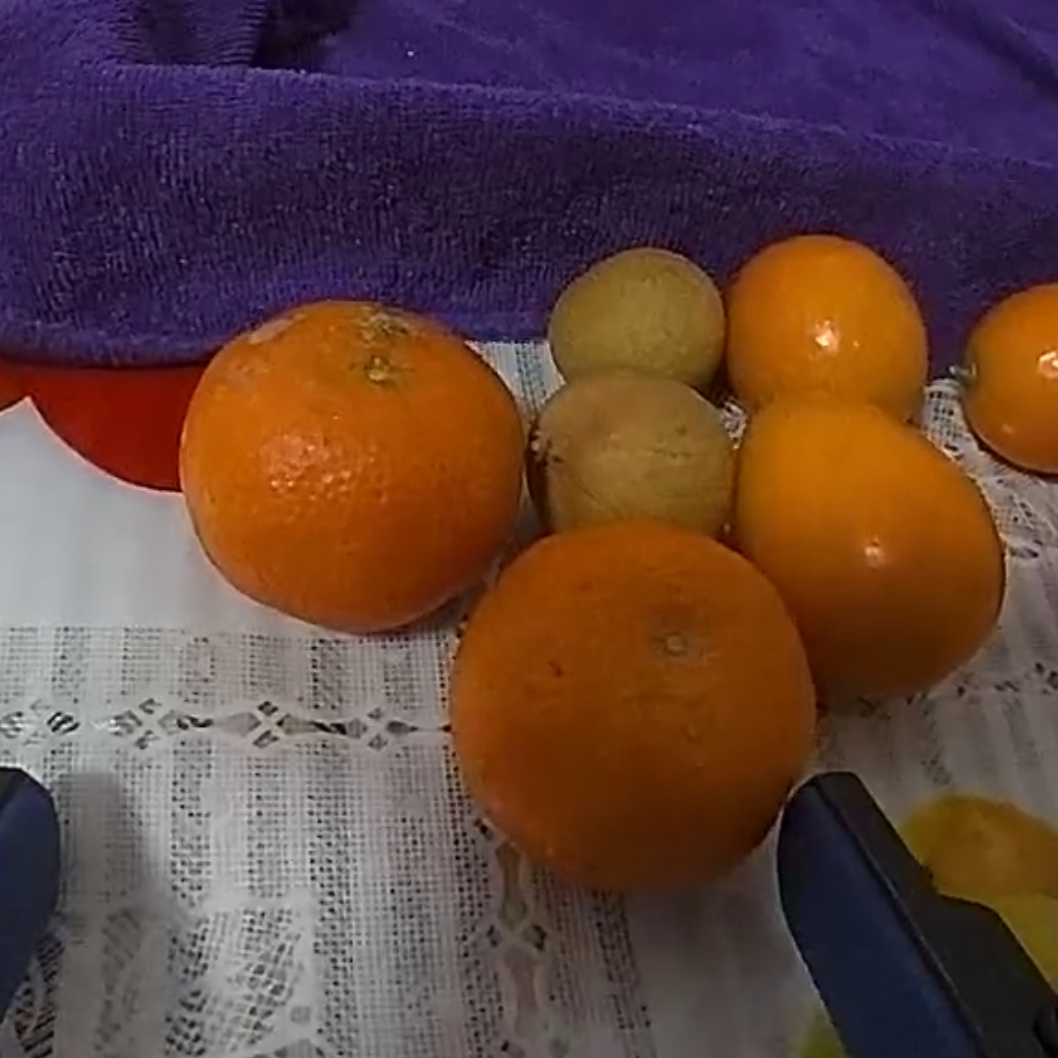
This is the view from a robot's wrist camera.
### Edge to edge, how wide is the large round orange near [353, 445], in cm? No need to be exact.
About 4 cm.

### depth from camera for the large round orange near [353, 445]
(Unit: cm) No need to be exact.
About 12 cm.

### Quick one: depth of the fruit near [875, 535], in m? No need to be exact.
About 0.13 m.

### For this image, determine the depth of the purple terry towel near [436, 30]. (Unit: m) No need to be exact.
About 0.22 m.

